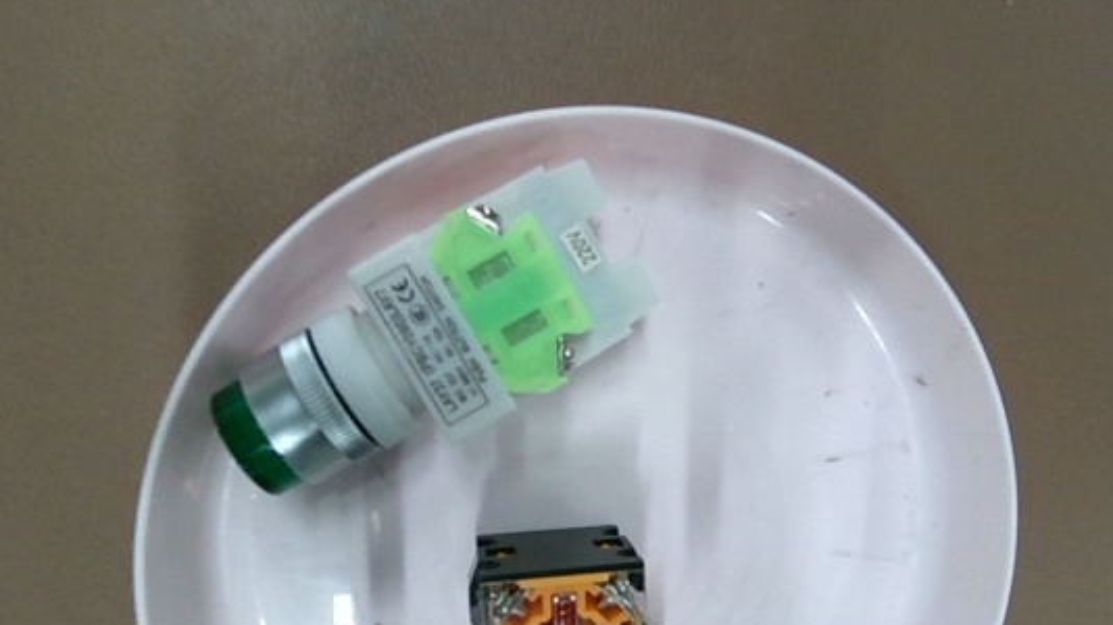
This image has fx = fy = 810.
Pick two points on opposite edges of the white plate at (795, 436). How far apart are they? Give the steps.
True size ≈ 18.4 cm
Edge pixels: (142, 488), (1013, 488)
Size in the image = 1013 − 142 = 871 px
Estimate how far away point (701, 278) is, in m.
0.180
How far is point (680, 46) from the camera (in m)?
0.178
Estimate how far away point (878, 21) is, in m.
0.185
